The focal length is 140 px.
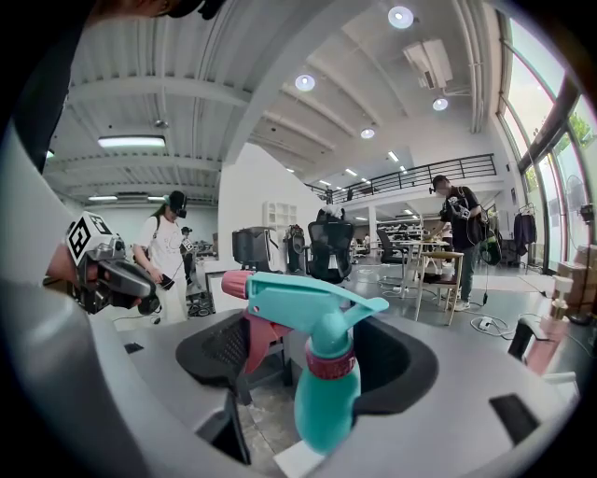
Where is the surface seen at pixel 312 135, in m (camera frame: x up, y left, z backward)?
(5.355, -0.625, -6.369)

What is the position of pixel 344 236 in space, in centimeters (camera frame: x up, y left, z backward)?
(2.9, -49.1, -154.6)

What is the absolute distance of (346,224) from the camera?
4.923ft

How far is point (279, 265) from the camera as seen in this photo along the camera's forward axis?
9.675 ft

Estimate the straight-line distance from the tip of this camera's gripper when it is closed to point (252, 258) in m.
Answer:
2.464

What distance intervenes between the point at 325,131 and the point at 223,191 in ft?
21.317

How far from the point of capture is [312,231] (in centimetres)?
158.3

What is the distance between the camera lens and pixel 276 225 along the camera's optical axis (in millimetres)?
4056

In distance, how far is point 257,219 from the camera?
3.742 m

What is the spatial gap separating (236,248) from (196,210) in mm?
3799

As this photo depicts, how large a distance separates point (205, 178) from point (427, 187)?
779.4 cm

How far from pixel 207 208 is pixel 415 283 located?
22.163ft

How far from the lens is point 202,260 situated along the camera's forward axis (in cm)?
256.5

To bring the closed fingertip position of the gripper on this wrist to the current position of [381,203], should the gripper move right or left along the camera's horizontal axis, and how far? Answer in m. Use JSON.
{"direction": "right", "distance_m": 3.715}

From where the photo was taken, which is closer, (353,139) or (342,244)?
(342,244)

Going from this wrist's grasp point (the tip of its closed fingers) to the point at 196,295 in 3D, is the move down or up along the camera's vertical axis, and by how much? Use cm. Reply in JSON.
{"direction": "down", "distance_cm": 108.4}

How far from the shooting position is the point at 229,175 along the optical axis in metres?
2.684

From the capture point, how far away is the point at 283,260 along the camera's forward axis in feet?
12.951

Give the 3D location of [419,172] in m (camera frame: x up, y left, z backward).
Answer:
(2.724, -4.810, -4.439)

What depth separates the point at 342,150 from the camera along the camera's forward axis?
7.176 meters

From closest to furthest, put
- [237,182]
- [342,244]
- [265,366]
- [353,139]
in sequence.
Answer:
[265,366] < [342,244] < [237,182] < [353,139]

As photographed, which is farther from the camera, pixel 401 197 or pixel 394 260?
pixel 401 197

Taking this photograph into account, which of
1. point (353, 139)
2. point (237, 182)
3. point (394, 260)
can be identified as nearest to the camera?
point (394, 260)

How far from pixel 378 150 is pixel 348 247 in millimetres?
6883

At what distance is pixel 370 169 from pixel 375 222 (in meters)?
3.906

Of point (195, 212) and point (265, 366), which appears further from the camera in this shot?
point (195, 212)

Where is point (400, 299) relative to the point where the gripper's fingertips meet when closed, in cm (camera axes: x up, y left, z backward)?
(-78.9, -140.6, -155.3)
